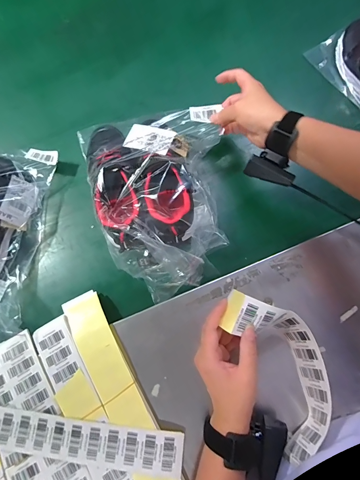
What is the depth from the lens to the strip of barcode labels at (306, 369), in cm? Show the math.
Edge pixels: (232, 289), (314, 453)
Actual size parallel to the image plane ≈ 23.8 cm
Apparent size = √((314 − 232)² + (453 − 289)²) = 183 px
Focal length ≈ 280 px
Depth = focal length × actual size / apparent size = 280 × 23.8 / 183 = 36.4 cm
